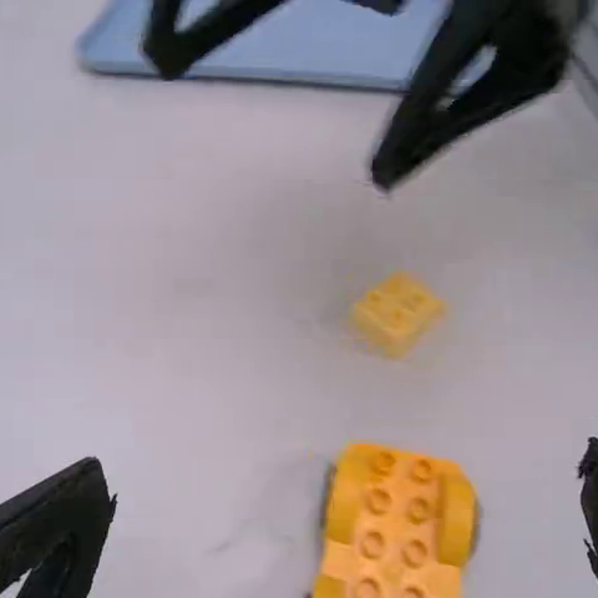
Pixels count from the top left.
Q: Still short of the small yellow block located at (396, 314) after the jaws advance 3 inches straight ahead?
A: yes
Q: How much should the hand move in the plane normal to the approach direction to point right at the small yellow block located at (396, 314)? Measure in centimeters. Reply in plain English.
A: Aligning the claw with the small yellow block located at (396, 314) in the gripper frame takes 2.8 centimeters to the right and 4.6 centimeters down.
